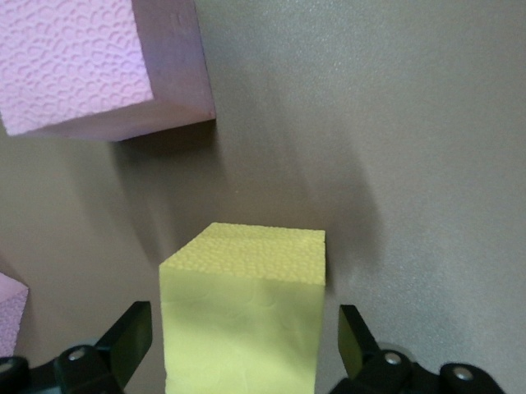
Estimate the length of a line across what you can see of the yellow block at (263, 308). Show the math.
True size: about 5.9 cm
Edges: (161, 308), (322, 308)
Apparent size = 322 - 161 = 161 px
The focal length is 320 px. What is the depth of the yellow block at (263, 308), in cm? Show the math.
Depth = focal length * true size / apparent size = 320 * 5.9 / 161 = 11.7 cm
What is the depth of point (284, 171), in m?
0.16
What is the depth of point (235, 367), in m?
0.12
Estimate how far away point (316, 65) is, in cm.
14.9
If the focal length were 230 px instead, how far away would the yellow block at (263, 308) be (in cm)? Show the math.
Depth = focal length * true size / apparent size = 230 * 5.9 / 161 = 8.4 cm
